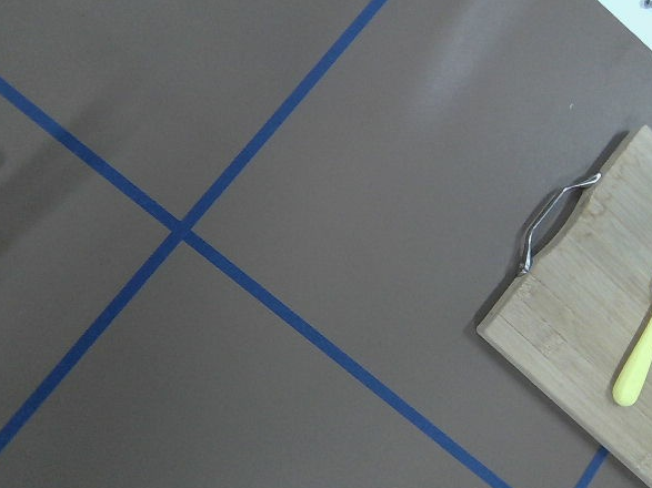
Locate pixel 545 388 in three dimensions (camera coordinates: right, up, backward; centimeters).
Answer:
(18.3, -12.1, -42.8)

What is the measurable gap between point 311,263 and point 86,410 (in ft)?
0.663

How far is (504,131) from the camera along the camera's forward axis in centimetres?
45.0

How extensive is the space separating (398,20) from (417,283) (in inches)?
8.81

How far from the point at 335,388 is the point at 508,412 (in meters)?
0.150

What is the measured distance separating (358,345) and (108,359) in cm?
19.2

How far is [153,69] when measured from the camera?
40.7cm

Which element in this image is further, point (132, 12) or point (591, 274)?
point (591, 274)

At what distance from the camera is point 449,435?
0.425 meters

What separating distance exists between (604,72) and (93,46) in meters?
0.438

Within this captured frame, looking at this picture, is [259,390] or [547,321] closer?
[259,390]

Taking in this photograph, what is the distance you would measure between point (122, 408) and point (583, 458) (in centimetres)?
38.5

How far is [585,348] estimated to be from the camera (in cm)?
43.4

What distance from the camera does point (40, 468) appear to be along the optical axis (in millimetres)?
376

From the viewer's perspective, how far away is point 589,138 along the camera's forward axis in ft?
1.518

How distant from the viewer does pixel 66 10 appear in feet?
1.310

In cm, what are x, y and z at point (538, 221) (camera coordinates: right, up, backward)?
(18.3, 2.0, -44.6)

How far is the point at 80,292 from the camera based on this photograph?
388 mm

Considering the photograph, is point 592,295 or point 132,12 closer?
point 132,12

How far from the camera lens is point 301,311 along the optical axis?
1.355 ft

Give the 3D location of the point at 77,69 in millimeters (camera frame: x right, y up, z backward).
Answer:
(-191, 134, -398)
